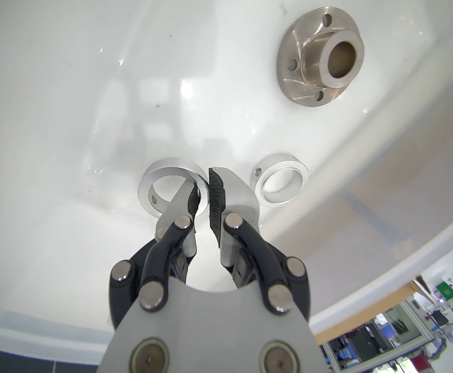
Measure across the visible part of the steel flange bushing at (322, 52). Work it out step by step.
Physical size ≈ 6.1 cm
Edge pixels: (282, 92), (354, 21)
Size in the image = √((354 - 282)² + (92 - 21)²) = 101 px
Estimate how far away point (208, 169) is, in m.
0.126
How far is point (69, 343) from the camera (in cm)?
28.2
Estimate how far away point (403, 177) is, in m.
0.135
